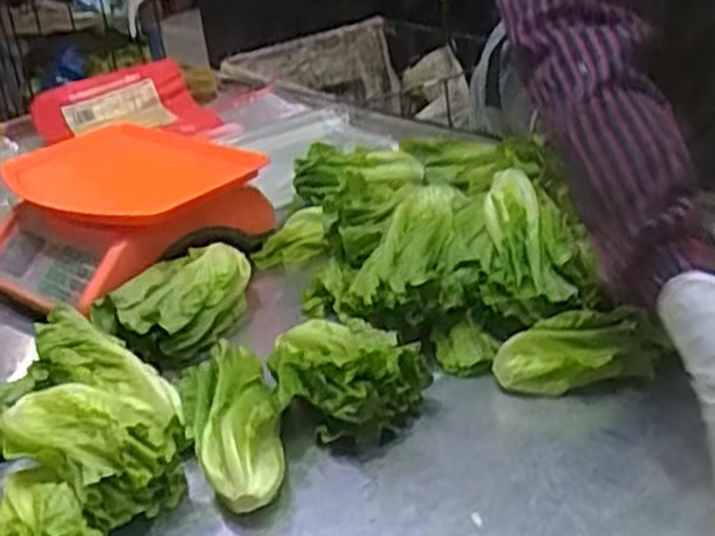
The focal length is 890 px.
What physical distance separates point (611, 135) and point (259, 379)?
360mm

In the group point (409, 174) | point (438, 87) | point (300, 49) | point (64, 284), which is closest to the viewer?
point (64, 284)

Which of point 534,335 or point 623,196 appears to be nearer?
point 623,196

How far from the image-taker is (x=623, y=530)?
2.165 ft

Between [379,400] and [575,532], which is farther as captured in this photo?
[379,400]

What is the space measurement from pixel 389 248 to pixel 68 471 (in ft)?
1.299

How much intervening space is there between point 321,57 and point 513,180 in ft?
6.157

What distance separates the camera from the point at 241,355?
0.808 metres

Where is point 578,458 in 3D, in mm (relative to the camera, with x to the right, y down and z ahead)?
(180, 156, 734)

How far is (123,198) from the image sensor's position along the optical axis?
1.148 metres

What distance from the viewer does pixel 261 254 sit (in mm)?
1106

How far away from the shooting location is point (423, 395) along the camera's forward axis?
811 mm

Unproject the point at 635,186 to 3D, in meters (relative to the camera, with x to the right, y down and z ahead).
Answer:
(0.201, -0.059, 0.651)

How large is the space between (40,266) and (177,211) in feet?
0.585

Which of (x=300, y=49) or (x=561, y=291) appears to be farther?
(x=300, y=49)

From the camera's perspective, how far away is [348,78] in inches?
109.44

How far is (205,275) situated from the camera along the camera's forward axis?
3.057 ft

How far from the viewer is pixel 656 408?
77.3 centimetres

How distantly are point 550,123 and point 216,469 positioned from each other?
15.36 inches

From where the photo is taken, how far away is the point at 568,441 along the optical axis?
2.477ft

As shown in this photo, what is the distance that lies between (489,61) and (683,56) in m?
0.258

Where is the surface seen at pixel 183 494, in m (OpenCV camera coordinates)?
(-0.143, 0.185, 0.727)

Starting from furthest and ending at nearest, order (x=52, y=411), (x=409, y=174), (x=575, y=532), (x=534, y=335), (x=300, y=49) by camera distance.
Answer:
(x=300, y=49)
(x=409, y=174)
(x=534, y=335)
(x=52, y=411)
(x=575, y=532)
